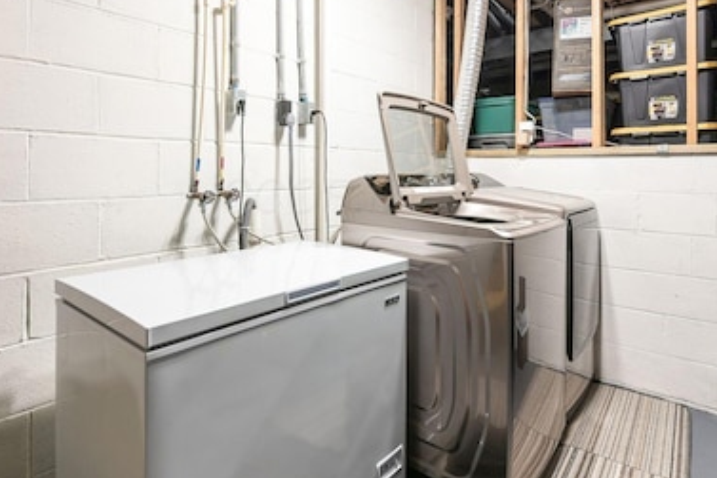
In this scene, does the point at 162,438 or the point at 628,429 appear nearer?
the point at 162,438

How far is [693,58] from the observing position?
2.28 metres

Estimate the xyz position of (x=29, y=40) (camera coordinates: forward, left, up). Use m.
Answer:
(1.32, 1.01, 0.61)

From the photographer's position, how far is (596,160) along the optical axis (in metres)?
2.58

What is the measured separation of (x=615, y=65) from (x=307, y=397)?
3416mm

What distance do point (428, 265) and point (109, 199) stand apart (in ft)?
3.74

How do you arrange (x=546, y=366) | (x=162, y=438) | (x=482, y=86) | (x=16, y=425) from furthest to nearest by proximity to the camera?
1. (x=482, y=86)
2. (x=546, y=366)
3. (x=16, y=425)
4. (x=162, y=438)

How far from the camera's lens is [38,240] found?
1399 mm

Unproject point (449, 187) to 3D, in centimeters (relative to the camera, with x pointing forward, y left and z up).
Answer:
(200, -39, 23)

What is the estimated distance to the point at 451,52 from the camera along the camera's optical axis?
11.3 feet

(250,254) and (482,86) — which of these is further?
(482,86)

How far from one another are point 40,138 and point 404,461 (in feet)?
5.20

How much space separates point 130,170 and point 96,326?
2.48ft

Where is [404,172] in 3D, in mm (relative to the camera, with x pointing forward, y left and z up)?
(2021, -198, 305)

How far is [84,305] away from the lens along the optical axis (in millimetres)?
1066

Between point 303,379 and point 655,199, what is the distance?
2150mm

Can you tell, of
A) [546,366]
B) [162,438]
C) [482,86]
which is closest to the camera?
[162,438]

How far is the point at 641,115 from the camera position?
2.49m

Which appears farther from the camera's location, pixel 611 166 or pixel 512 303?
pixel 611 166

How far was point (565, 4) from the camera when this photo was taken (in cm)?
273

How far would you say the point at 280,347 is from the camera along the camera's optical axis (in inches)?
45.6

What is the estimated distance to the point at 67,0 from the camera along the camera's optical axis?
4.55ft

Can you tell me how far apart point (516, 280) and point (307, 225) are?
45.8 inches
